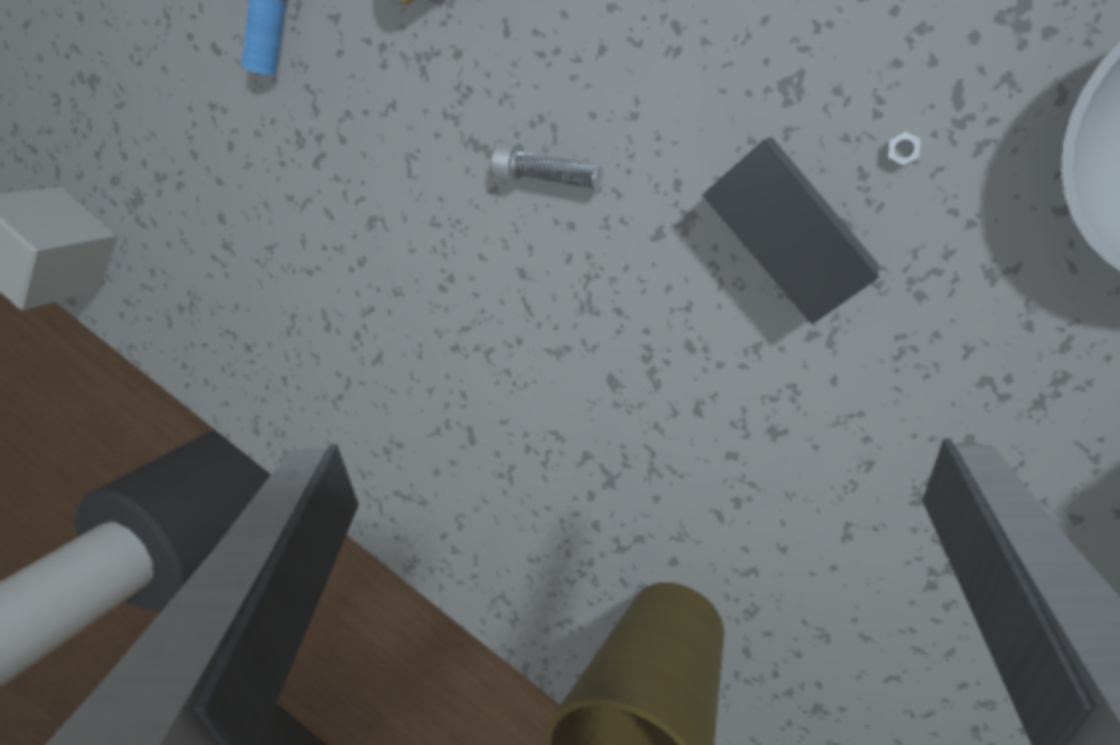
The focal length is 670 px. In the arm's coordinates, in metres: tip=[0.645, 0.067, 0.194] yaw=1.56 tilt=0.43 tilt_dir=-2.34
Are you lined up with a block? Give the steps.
Block: pixel (793, 232)
Going straight down, the gripper lands at: (773, 249)
Gap right in the picture ≈ 0.006 m
Gap up in the picture ≈ 0.007 m
Picture right, in the arm's axes = (cos(yaw), sin(yaw)) = (cos(1.56), sin(1.56)) = (0.011, 1.000)
Picture up, in the arm's axes = (-sin(yaw), cos(yaw)) = (-1.000, 0.011)
Move = gap right · picture right + gap up · picture up = 0.006 · (0.011, 1.000) + 0.007 · (-1.000, 0.011) = (-0.007, 0.006) m
Goal = tip + move = (0.645, 0.067) + (-0.007, 0.006) = (0.638, 0.073) m
Distance to move = √((-0.007)² + 0.006²) = 0.009 m
Lined up (within 0.02 m)? 0.009 < 0.02, so yes
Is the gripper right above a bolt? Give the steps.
Bolt: pixel (542, 167)
Going straight down, the gripper lands at: (773, 249)
Gap right in the picture ≈ -0.093 m
Gap up in the picture ≈ 0.026 m
Picture right, in the arm's axes = (cos(yaw), sin(yaw)) = (cos(1.56), sin(1.56)) = (0.011, 1.000)
Picture up, in the arm's axes = (-sin(yaw), cos(yaw)) = (-1.000, 0.011)
Move = gap right · picture right + gap up · picture up = -0.093 · (0.011, 1.000) + 0.026 · (-1.000, 0.011) = (-0.027, -0.093) m
Goal = tip + move = (0.645, 0.067) + (-0.027, -0.093) = (0.618, -0.026) m
Distance to move = √((-0.027)² + (-0.093)²) = 0.097 m
Lined up (within 0.02 m)? 0.097 ≥ 0.02, so no
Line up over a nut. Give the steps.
Nut: pixel (915, 151)
Going straight down, the gripper lands at: (773, 249)
Gap right in the picture ≈ 0.044 m
Gap up in the picture ≈ 0.032 m
Picture right, in the arm's axes = (cos(yaw), sin(yaw)) = (cos(1.56), sin(1.56)) = (0.011, 1.000)
Picture up, in the arm's axes = (-sin(yaw), cos(yaw)) = (-1.000, 0.011)
Move = gap right · picture right + gap up · picture up = 0.044 · (0.011, 1.000) + 0.032 · (-1.000, 0.011) = (-0.032, 0.044) m
Goal = tip + move = (0.645, 0.067) + (-0.032, 0.044) = (0.613, 0.111) m
Distance to move = √((-0.032)² + 0.044²) = 0.054 m
Lined up already (within 0.02 m)? 0.054 ≥ 0.02, so no
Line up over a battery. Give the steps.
Battery: pixel (265, 10)
Going straight down, the gripper lands at: (773, 249)
Gap right in the picture ≈ -0.218 m
Gap up in the picture ≈ 0.089 m
Picture right, in the arm's axes = (cos(yaw), sin(yaw)) = (cos(1.56), sin(1.56)) = (0.011, 1.000)
Picture up, in the arm's axes = (-sin(yaw), cos(yaw)) = (-1.000, 0.011)
Move = gap right · picture right + gap up · picture up = -0.218 · (0.011, 1.000) + 0.089 · (-1.000, 0.011) = (-0.091, -0.217) m
Goal = tip + move = (0.645, 0.067) + (-0.091, -0.217) = (0.554, -0.150) m
Distance to move = √((-0.091)² + (-0.217)²) = 0.235 m
Lined up already (within 0.02 m)? 0.235 ≥ 0.02, so no
